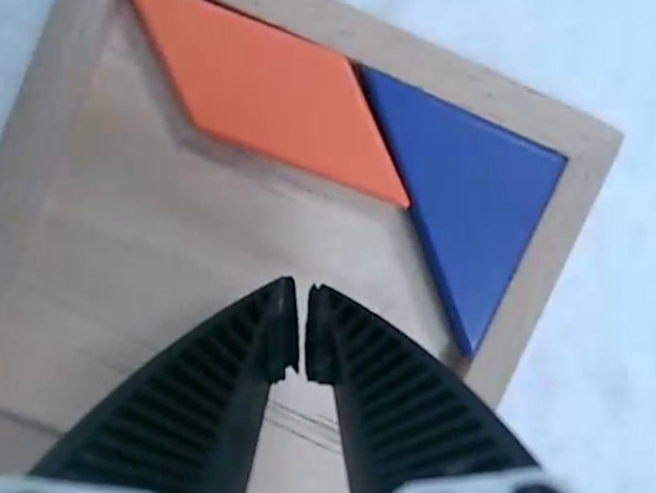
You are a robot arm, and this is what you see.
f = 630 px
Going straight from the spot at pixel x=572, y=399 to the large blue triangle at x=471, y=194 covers 2 inches.
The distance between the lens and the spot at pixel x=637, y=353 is 6 inches.
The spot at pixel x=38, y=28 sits 6 inches from the camera.
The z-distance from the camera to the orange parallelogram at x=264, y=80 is 6 inches.
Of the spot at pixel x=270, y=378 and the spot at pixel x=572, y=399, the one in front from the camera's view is the spot at pixel x=270, y=378.
